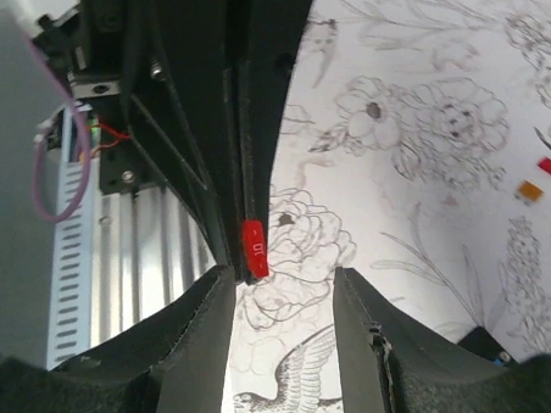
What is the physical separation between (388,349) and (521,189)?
1.340ft

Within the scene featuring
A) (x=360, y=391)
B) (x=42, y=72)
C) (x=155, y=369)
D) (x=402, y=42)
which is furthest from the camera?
(x=42, y=72)

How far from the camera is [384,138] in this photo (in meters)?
0.486

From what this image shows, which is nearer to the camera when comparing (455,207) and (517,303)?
(517,303)

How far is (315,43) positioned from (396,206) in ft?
0.779

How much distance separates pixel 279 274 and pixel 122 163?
0.209m

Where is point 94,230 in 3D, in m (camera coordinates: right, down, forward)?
(-0.182, 0.025, 0.487)

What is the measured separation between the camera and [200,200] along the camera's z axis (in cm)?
18.2

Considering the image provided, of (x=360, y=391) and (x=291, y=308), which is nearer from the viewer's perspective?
(x=360, y=391)

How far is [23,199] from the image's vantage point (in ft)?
1.709

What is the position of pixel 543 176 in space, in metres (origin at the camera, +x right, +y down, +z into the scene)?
(0.248, -0.028, 0.435)

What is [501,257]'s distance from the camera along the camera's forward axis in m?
0.405

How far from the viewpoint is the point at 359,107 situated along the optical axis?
1.672ft

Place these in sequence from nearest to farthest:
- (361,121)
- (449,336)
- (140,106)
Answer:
(140,106) → (449,336) → (361,121)

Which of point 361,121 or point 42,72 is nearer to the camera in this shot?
point 361,121

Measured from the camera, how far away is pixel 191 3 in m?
0.130

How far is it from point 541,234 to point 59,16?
45.5 centimetres

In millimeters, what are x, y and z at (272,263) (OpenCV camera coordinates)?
(-3, 53, 440)

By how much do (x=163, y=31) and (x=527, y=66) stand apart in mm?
483

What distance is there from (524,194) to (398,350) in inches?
16.02

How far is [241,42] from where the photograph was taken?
146 millimetres

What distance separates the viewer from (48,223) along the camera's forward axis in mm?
500

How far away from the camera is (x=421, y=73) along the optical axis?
519 millimetres
